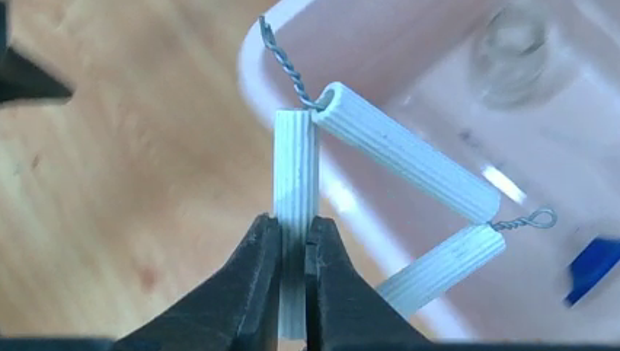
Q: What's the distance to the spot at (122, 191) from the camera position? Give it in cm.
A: around 46.5 cm
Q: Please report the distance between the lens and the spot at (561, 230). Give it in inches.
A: around 15.7 in
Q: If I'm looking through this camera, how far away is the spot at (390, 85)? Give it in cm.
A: around 43.0 cm
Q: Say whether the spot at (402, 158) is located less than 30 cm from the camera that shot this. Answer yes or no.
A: yes
